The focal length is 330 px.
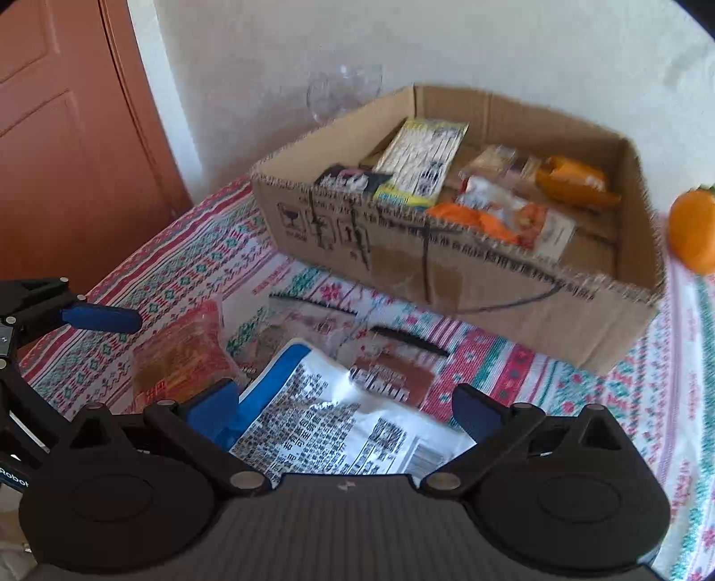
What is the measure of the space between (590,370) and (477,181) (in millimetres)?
161

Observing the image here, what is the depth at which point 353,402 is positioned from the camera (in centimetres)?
15.5

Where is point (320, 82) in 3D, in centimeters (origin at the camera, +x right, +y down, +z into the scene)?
(-4.4, -35.7, 44.4)

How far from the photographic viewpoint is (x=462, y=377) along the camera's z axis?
16.8 centimetres

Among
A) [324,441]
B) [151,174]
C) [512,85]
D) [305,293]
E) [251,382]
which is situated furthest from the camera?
[151,174]

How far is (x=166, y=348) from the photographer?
0.17 m

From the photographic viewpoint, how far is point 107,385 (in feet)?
0.62

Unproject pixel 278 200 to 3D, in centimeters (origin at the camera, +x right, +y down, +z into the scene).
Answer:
(-4.4, -6.7, 20.2)

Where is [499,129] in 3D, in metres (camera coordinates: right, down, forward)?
(0.163, -0.190, 0.296)

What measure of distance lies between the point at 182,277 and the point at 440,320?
0.680 ft

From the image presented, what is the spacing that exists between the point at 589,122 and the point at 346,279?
0.29 meters

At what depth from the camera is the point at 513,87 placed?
0.29 metres

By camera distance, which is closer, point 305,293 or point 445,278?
point 445,278

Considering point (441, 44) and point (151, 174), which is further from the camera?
point (151, 174)

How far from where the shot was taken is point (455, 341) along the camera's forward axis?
0.18 meters

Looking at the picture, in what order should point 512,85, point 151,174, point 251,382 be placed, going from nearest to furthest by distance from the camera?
point 251,382, point 512,85, point 151,174

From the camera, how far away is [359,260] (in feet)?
0.65

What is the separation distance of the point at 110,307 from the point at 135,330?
2.5cm

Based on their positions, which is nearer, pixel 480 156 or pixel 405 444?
pixel 405 444

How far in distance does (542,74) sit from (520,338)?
30.9 centimetres

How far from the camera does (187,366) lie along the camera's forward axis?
15.9 cm

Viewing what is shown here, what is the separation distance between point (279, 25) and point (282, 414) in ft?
1.87

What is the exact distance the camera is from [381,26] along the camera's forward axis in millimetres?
320
